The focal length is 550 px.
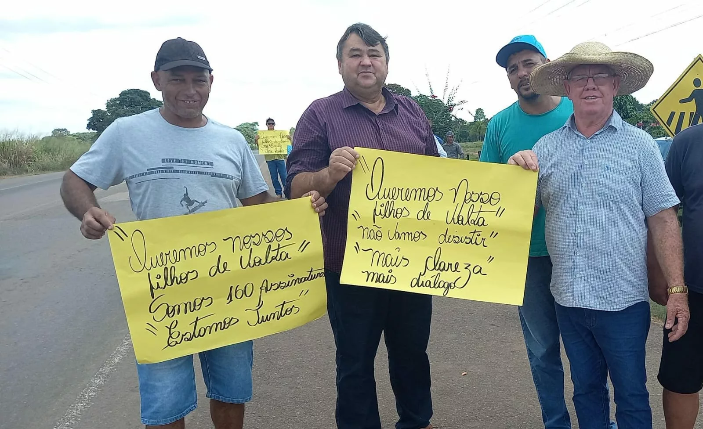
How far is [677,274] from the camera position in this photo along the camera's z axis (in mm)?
2250

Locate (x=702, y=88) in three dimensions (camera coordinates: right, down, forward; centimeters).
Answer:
(360, -129, 559)

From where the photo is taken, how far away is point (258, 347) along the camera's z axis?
4410mm

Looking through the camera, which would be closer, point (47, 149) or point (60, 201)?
point (60, 201)

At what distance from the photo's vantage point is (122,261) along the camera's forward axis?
7.45 feet

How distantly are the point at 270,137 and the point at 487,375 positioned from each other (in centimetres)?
1070

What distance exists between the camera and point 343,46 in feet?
8.56

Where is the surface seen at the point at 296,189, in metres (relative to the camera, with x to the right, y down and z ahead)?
(-0.26, -0.12, 2.62)

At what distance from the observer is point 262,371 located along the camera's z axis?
3.91m

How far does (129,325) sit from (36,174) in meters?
28.2

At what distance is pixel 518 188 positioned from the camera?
8.21 feet

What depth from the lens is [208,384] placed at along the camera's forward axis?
8.43 feet

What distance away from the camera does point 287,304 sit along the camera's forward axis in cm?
260

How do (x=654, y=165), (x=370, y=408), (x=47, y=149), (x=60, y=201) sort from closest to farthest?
(x=654, y=165) < (x=370, y=408) < (x=60, y=201) < (x=47, y=149)

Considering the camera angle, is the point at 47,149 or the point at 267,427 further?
the point at 47,149

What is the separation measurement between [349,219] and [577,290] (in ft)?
3.43

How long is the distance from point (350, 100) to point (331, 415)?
186cm

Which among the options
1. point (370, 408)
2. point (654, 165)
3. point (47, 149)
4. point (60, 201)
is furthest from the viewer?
point (47, 149)

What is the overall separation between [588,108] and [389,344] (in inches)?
60.6

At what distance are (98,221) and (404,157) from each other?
4.41ft

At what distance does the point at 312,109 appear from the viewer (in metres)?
2.67

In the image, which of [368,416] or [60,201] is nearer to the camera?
[368,416]

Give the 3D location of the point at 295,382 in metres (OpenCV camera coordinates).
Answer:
(-0.38, 1.14, 3.70)
